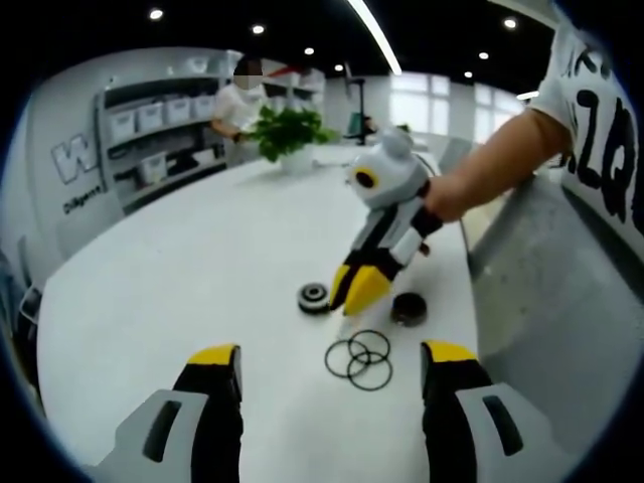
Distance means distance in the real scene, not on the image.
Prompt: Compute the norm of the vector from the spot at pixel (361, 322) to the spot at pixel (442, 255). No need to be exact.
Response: 20 cm

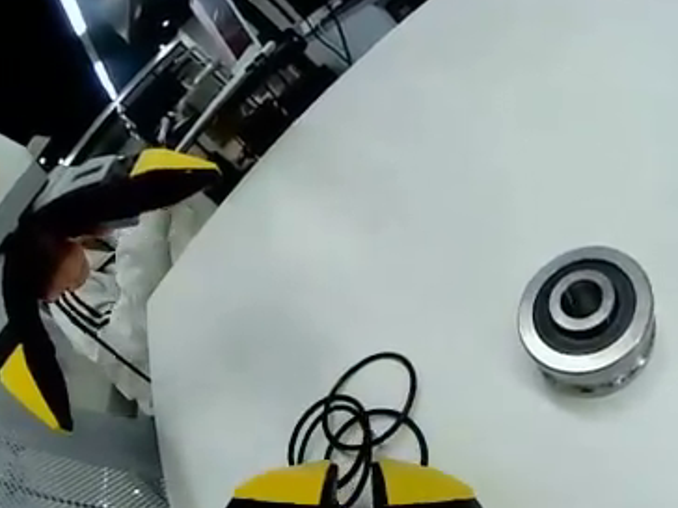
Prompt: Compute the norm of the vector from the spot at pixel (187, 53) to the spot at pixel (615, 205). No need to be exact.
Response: 526 cm

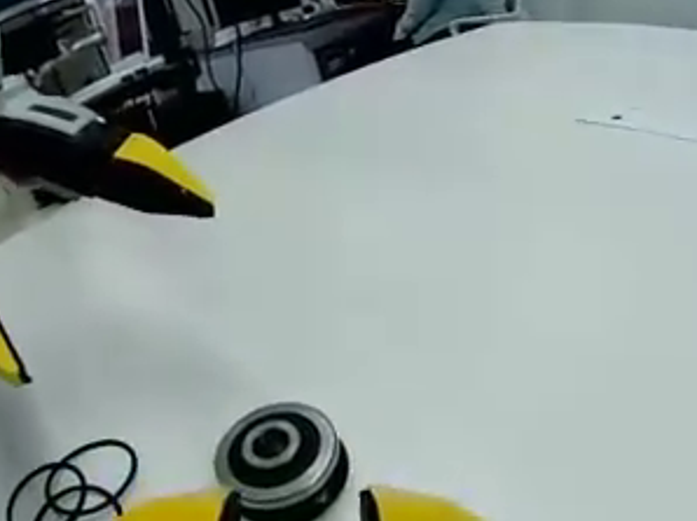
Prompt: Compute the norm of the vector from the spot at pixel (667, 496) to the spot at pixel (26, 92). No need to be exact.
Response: 30 cm

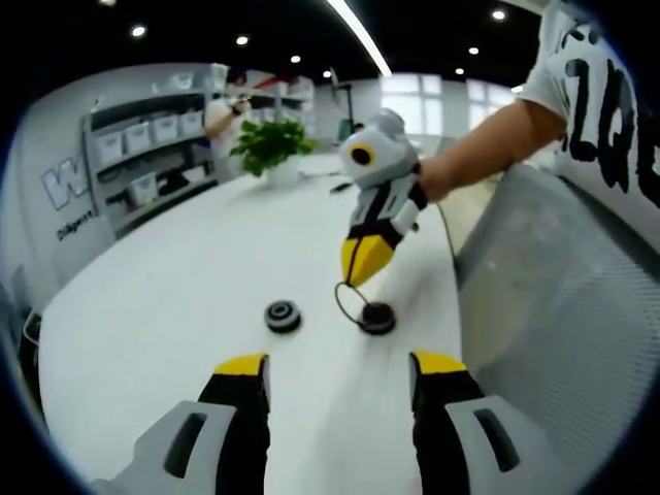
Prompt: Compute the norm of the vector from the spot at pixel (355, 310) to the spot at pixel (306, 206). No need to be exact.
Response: 41 cm

